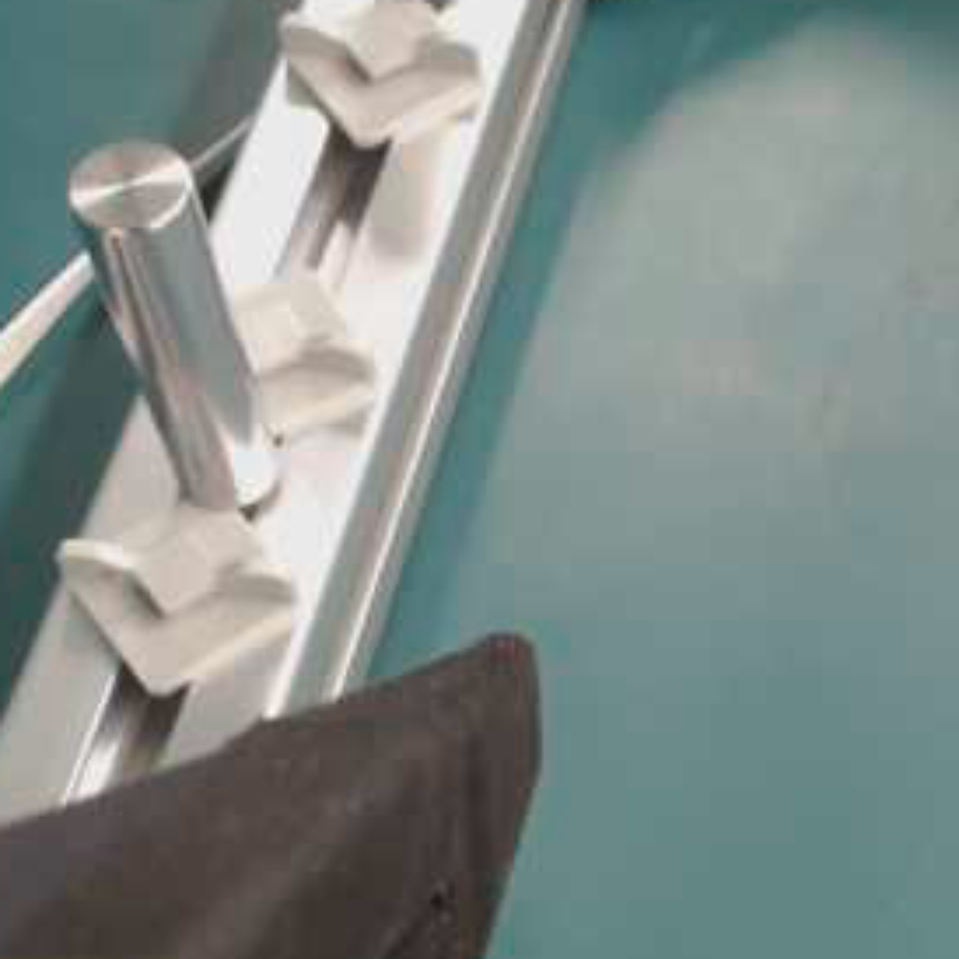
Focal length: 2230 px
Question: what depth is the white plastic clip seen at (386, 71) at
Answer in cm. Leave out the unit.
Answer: 29.1

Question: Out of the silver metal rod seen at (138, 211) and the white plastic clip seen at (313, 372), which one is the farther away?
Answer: white plastic clip

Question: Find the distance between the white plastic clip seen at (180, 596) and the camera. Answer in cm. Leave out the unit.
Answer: 25.0

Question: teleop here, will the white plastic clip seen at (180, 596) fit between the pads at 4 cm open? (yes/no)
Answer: Yes

